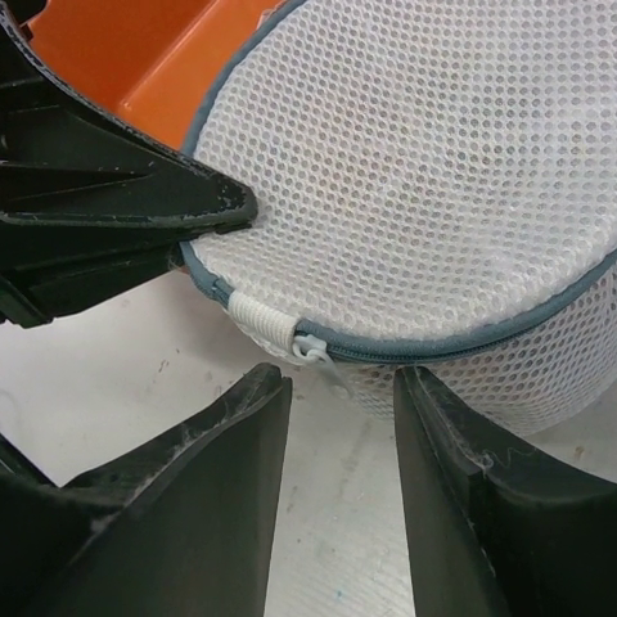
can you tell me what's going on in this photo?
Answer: a black gripper is holding the edge of a white mesh bag with grey-blue trim and a zipper, over a pale, slightly marked surface with something orange behind it, while two dark gripper fingers reach in from the bottom near the zipper pull.
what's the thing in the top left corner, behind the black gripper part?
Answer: it's a shiny orange object that looks like smooth plastic.
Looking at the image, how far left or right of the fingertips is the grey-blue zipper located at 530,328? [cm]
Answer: 5cm right.
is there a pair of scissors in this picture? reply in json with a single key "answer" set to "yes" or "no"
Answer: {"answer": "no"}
